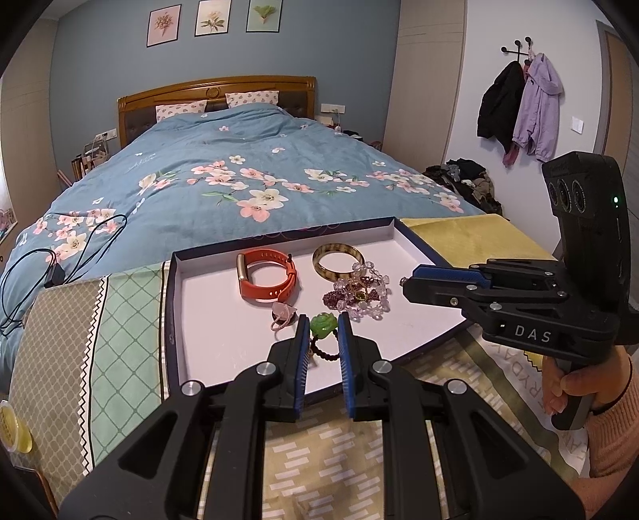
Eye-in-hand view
[request] which of the orange watch and the blue floral duvet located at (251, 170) does the camera see from farther away
[reply] The blue floral duvet.
[request] How wide is the orange watch, so I know how far to open the claw? Spell it out.
[reply] Fifty-nine millimetres.
